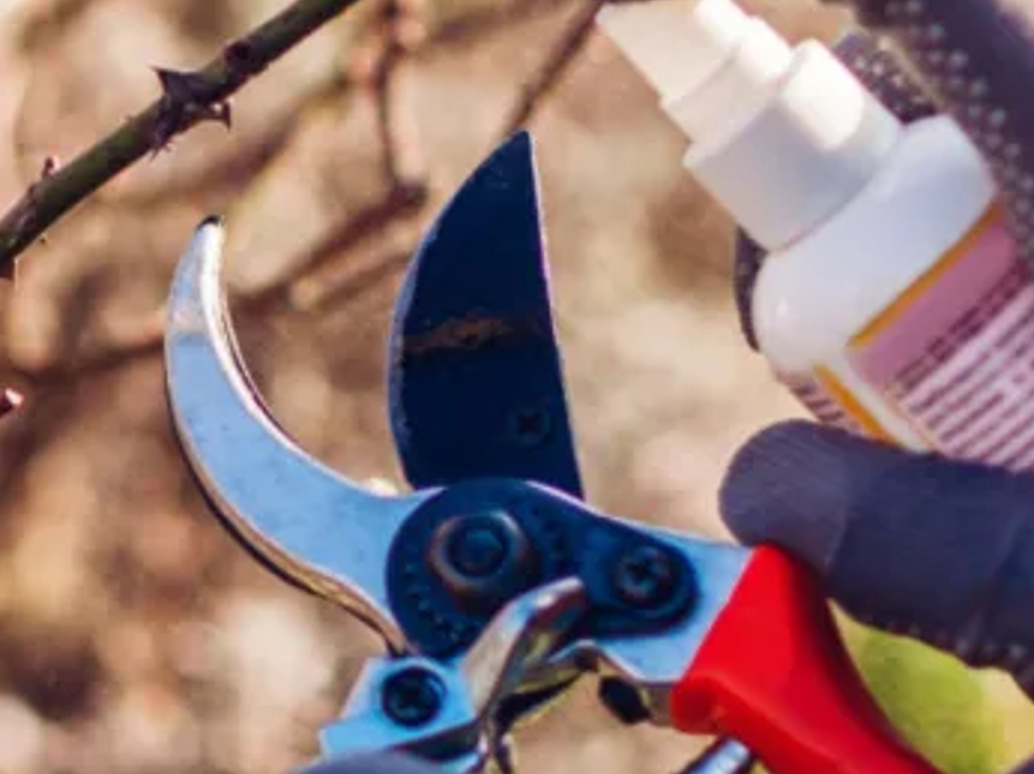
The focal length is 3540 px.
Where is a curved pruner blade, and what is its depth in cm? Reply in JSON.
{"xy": [267, 455], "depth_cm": 49.2}
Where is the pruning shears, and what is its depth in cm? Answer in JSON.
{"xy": [584, 614], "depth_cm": 48.7}
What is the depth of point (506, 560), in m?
0.487
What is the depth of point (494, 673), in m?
0.478
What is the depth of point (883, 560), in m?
0.467
